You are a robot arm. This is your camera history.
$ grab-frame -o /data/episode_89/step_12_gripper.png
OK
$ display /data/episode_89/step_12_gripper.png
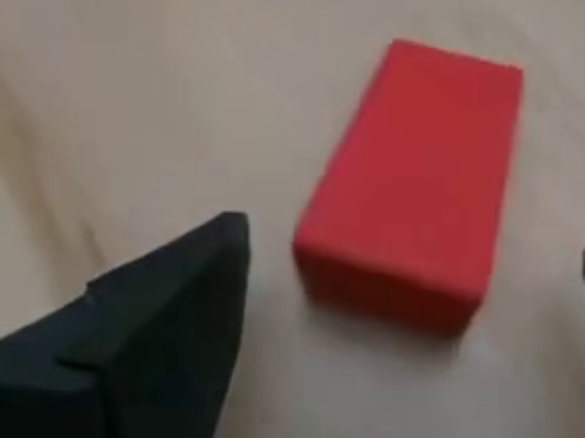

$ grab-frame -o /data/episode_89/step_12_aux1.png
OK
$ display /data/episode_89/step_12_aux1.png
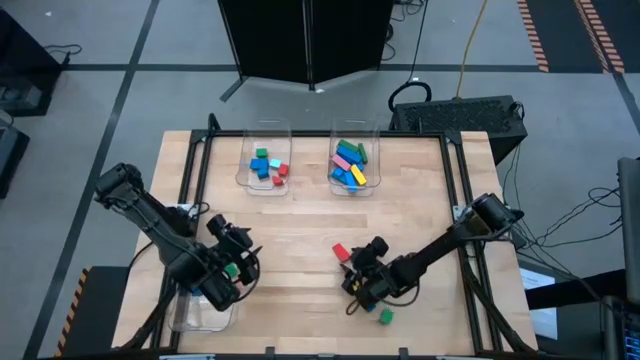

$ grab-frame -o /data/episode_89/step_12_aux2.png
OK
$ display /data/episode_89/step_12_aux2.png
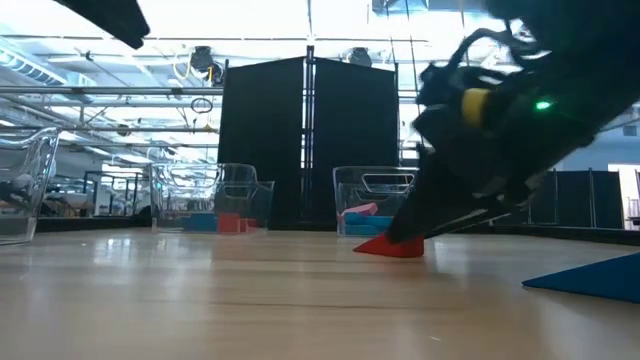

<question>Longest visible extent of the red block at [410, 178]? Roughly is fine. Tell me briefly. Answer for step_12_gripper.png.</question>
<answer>End to end, the red block at [410, 178] spans about 0.05 meters.</answer>
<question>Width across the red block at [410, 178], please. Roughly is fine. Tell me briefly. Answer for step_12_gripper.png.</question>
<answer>The width of the red block at [410, 178] is 0.03 meters.</answer>
